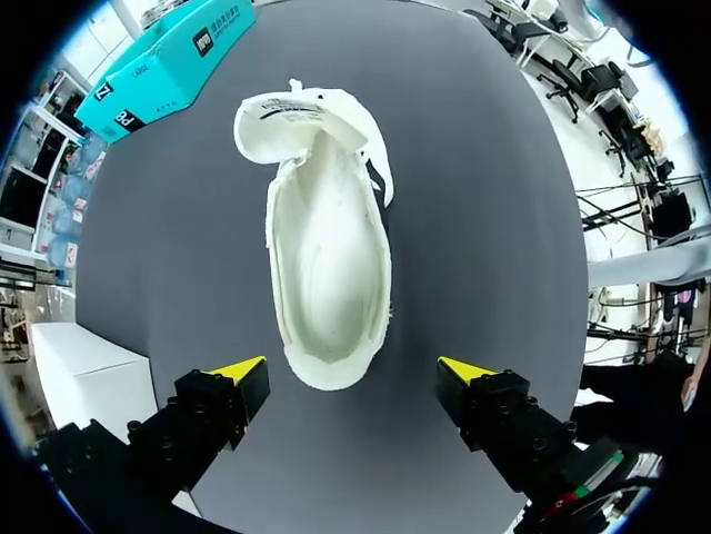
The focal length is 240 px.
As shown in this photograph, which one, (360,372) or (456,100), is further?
(456,100)

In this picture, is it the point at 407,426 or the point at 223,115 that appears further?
the point at 223,115

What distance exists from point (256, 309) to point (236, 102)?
308 millimetres

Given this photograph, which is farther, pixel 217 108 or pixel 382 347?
pixel 217 108

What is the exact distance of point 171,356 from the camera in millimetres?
217

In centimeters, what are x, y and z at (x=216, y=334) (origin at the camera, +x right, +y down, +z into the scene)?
(-15.3, 6.8, 22.3)

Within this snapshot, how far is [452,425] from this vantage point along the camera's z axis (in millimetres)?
222

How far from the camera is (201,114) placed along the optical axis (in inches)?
9.92

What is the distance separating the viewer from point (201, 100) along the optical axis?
0.838 ft

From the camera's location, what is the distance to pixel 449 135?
25.8 centimetres

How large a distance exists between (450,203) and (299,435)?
318 millimetres

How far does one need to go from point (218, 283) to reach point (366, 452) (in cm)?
25.7

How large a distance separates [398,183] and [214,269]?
0.228 meters

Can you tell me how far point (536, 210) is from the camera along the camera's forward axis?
25.2cm

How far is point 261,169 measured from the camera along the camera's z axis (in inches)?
9.60

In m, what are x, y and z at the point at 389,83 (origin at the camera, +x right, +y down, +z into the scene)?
(0.054, -0.283, 0.265)

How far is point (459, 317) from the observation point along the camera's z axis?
0.234 metres
